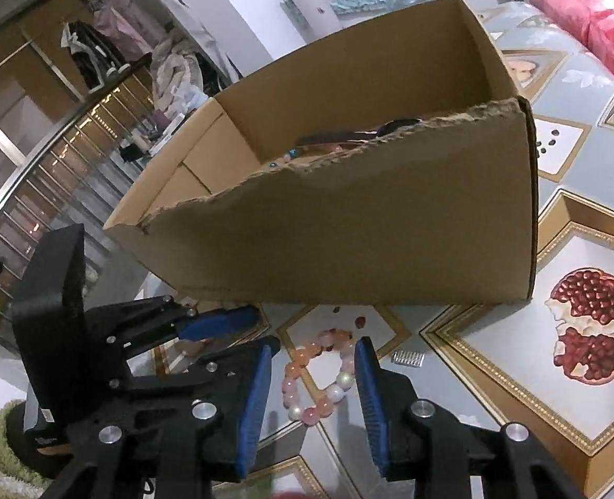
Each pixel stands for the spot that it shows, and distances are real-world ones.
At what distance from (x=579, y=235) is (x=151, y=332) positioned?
0.28 meters

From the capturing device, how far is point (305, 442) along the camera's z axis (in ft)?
0.51

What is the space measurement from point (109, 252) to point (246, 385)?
8.708 feet

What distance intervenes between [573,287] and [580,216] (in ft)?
0.16

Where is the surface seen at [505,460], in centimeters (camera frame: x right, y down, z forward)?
(4.7, 4.9, 5.3)

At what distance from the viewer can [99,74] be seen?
1.78 meters

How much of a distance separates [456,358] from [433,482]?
0.351 feet

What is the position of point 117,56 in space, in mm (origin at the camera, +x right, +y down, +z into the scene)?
(-1347, -1415, 1694)

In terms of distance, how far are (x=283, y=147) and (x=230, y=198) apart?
0.25 meters

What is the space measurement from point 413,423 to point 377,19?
285mm

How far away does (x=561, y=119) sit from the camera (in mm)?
181

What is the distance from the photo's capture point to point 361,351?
0.364ft

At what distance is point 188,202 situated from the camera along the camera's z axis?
0.505 feet

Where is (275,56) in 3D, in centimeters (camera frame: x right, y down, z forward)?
(-19.2, -119.9, 171.9)

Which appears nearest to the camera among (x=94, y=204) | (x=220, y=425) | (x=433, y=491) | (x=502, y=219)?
(x=433, y=491)

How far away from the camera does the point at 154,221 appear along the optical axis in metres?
0.18

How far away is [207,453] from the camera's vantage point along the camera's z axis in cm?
6.0

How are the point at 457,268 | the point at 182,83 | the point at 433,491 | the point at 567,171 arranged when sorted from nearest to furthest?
the point at 433,491
the point at 457,268
the point at 567,171
the point at 182,83

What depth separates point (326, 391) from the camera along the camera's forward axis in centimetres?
17.0

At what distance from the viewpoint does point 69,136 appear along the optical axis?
6.300ft

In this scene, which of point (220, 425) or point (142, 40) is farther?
point (142, 40)

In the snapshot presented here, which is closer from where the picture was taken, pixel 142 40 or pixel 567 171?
pixel 567 171

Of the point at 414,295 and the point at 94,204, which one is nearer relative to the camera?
the point at 414,295
